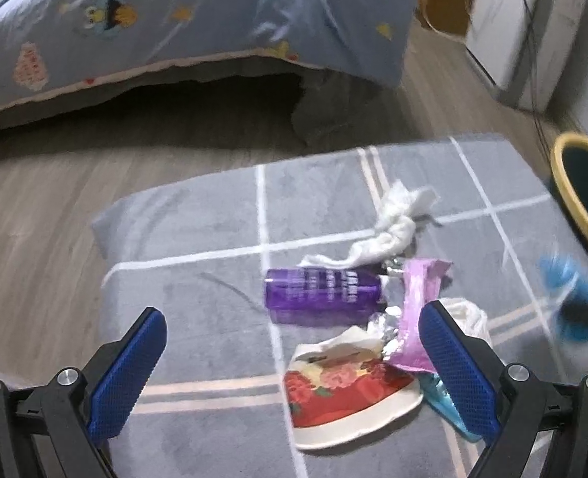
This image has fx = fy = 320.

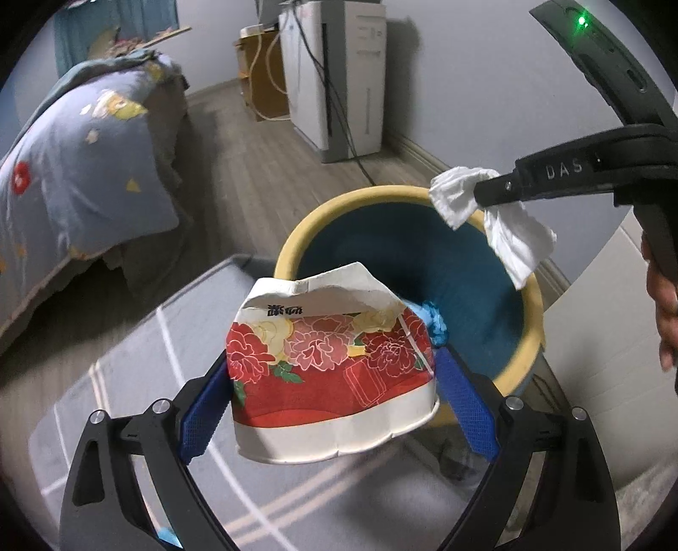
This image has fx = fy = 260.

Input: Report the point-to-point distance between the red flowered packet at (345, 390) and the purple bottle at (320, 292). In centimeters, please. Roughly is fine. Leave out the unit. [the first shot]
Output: 7
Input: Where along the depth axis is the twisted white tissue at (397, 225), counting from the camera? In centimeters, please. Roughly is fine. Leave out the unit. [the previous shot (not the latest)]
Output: 26
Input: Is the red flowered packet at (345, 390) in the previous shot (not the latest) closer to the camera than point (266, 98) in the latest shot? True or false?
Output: True.
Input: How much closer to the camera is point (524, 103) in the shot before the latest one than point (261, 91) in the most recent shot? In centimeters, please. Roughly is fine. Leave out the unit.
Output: 22
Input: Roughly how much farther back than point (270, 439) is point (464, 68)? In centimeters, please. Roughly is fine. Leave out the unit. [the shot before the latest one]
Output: 75
